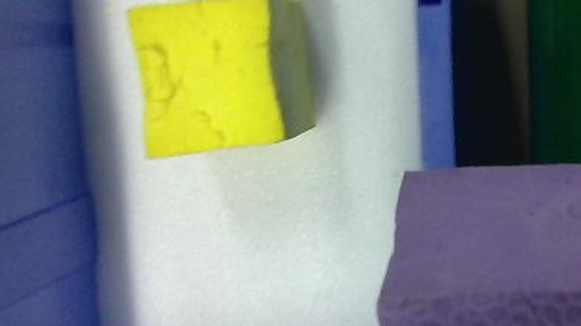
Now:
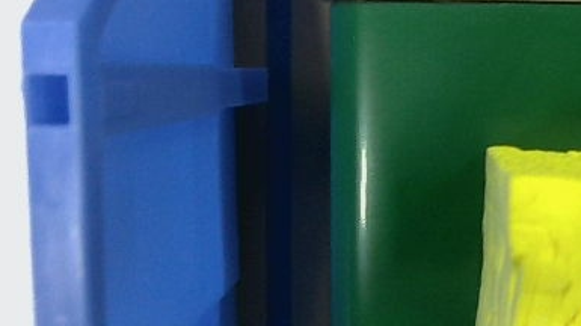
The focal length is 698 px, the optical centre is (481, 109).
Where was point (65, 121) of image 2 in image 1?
[439, 2]
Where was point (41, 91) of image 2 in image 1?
out of view
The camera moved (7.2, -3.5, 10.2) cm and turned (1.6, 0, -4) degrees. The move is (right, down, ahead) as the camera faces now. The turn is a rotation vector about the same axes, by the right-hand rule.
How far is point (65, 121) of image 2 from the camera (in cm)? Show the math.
Same point in image 1: (439, 2)
Lens distortion: small
Corrected for the turn = (439, 2) rotated by (-1.6, 0, 4) degrees = (446, 19)
Parallax in x = 446 - 65 = 381 px
Pixels from centre = 446 - 481 = -35 px
Depth = (focal length * move right - pixels from centre * move ahead) / parallax = (698 * 7.2 - (-35) * 10.2) / 381 = (5025.6 - (-357)) / 381 = 5382.6 / 381 = 14.1 cm
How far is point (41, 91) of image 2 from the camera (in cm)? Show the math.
Same point in image 1: out of view, so can't triangulate
Depth: about 14.1 cm
